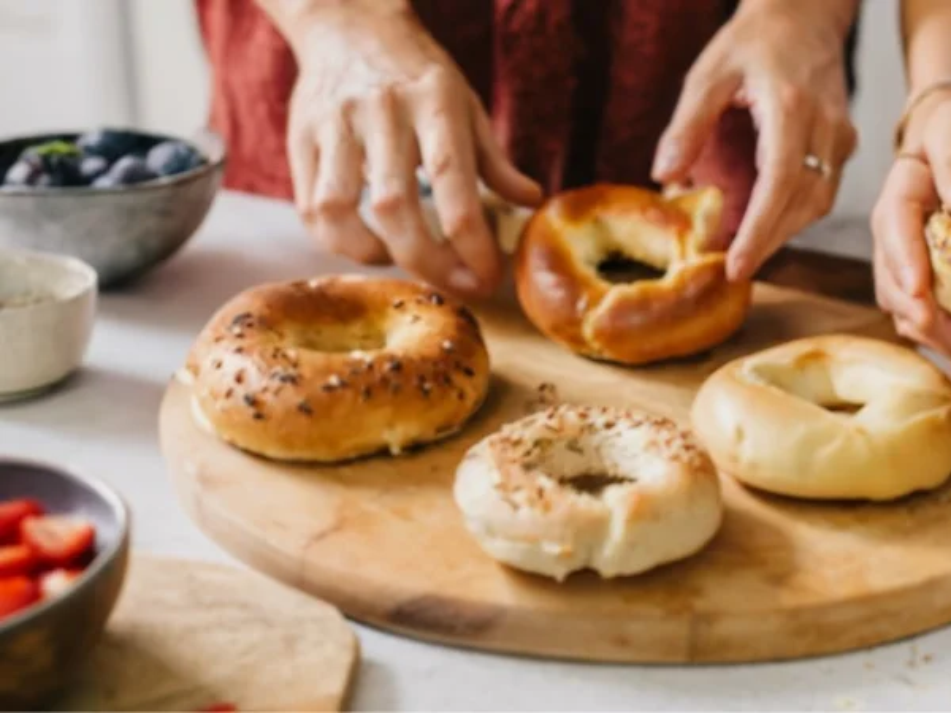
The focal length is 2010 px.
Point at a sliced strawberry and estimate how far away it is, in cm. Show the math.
Position in the image: (59, 539)
Endpoints: (21, 531), (92, 545)
Size in pixels = sqrt((92 - 21)**2 + (545 - 531)**2) = 72 px
True size ~ 2.2 cm
Distance from the camera = focal length * true size / size in pixels = 2010 * 2.2 / 72 = 61.4 cm
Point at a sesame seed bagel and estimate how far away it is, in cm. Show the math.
Position in the image: (338, 368)
Endpoints: (189, 377), (487, 362)
Size in pixels = sqrt((487 - 189)**2 + (377 - 362)**2) = 298 px
True size ~ 11.0 cm
Distance from the camera = focal length * true size / size in pixels = 2010 * 11.0 / 298 = 74.2 cm
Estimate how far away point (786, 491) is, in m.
0.701
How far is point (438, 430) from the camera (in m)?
0.741
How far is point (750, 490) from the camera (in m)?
0.713
